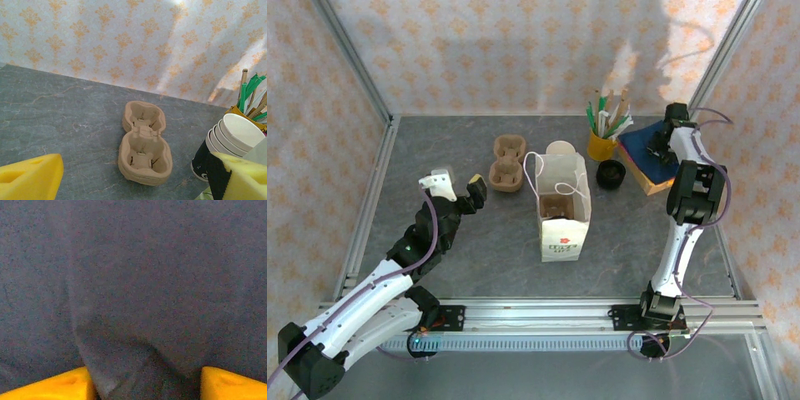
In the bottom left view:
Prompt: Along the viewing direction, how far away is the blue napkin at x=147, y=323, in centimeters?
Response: 8.5 centimeters

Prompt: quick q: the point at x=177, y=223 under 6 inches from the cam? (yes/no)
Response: Yes

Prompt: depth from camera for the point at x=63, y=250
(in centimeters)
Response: 8.4 centimeters

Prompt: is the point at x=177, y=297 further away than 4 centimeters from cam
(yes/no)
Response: Yes

